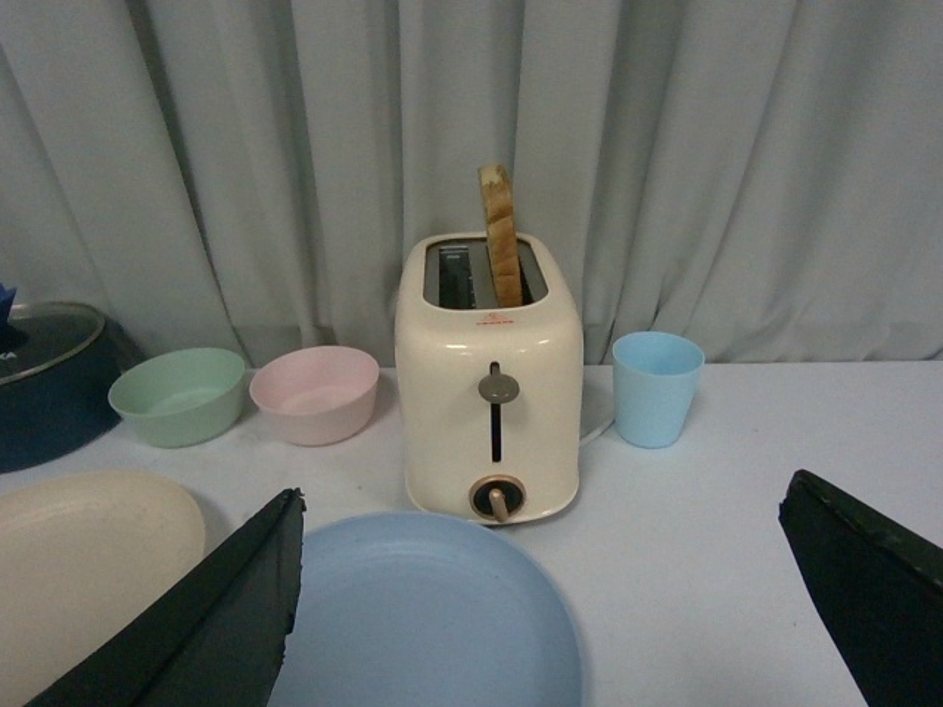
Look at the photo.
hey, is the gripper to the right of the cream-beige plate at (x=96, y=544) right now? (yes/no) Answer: yes
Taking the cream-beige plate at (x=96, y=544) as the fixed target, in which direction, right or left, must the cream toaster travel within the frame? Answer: left
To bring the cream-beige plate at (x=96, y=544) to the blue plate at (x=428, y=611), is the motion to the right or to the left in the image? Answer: right
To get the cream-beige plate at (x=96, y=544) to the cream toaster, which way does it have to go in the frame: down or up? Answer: up
